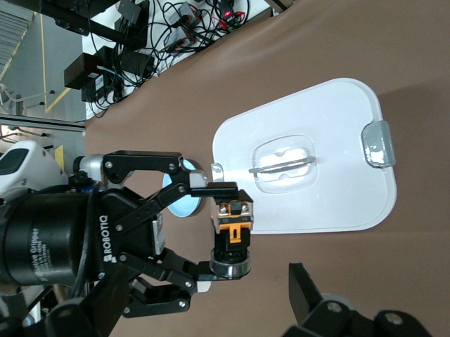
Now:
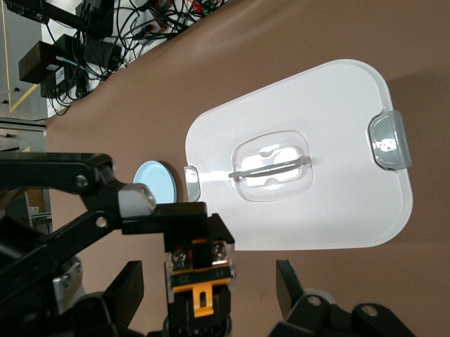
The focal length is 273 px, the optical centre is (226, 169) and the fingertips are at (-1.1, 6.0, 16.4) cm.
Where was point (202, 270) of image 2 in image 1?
[235, 216]
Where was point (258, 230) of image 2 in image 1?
[272, 216]
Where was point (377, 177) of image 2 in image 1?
[368, 173]
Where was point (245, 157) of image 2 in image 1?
[262, 156]
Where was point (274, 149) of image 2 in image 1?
[286, 150]
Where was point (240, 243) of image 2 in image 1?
[257, 226]
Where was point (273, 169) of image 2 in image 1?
[285, 166]
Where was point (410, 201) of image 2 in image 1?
[394, 193]
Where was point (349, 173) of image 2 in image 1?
[346, 170]
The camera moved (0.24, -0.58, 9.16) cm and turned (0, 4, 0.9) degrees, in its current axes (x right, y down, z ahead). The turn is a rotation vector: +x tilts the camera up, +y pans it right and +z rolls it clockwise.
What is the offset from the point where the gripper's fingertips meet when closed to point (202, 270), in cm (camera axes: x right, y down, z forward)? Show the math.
In image 1: (235, 216)
Lens distortion: small
Corrected for the turn = (235, 216) rotated by (0, -4, -0.9) degrees = (217, 216)
Shift in y = 216 − 270 = -54 px
Pixels from centre = 216 − 169 = 47 px
Depth = (focal length × move down − pixels from centre × move ahead) / shift = (273 × (-0.58) − 47 × 9.16) / (-54) = (-158.34 − 430.52) / (-54) = -588.86 / (-54) = 10.9 cm
Right of the camera = (x − centre x) × depth / focal length = (202 − 226) × 10.9 / 273 = -1.0 cm
Down from the camera = (y − centre y) × depth / focal length = (270 − 169) × 10.9 / 273 = 4.0 cm
From the fingertips = (right, down, depth) − fingertips = (-1.0, 4.0, 10.9) − (-1.1, 6.0, 16.4) = (0.1, -2.0, -5.5) cm
Would the fingertips close on that exact spot? no
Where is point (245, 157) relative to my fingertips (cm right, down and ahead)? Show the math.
In image 1: (262, 156)
Lens distortion: small
Corrected for the turn = (262, 156) rotated by (0, -4, -0.9) degrees = (243, 156)
Shift in x = 243 − 245 = -2 px, too small to triangulate
Depth by eye ≈ 41.5 cm
Right of the camera = (x − centre x) × depth / focal length = (245 − 226) × 41.5 / 273 = 2.9 cm
Down from the camera = (y − centre y) × depth / focal length = (157 − 169) × 41.5 / 273 = -1.8 cm
From the fingertips = (right, down, depth) − fingertips = (2.9, -1.8, 41.5) − (-1.1, 6.0, 16.4) = (4.0, -7.8, 25.1) cm
Would the fingertips close on that exact spot? no
